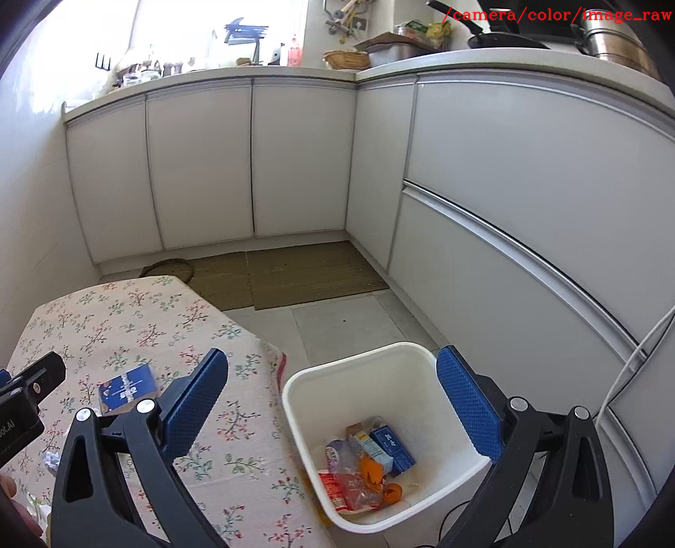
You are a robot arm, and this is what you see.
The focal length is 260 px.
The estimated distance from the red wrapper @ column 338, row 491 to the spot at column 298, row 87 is 114.7 centimeters.
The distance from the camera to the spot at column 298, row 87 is 75.8 centimeters.
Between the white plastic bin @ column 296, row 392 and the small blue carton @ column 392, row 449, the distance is 25.3 centimeters.
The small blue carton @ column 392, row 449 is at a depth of 40.4 centimeters.
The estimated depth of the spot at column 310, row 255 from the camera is 110.3 centimeters.
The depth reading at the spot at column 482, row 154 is 41.9 centimeters.
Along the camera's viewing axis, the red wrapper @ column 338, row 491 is 32.9 centimeters out.
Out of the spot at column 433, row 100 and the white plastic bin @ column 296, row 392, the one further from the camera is the spot at column 433, row 100.
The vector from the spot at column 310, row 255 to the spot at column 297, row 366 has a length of 56.1 centimeters.
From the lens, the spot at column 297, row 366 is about 64.5 centimeters away.
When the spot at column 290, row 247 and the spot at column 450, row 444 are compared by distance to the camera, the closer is the spot at column 450, row 444.
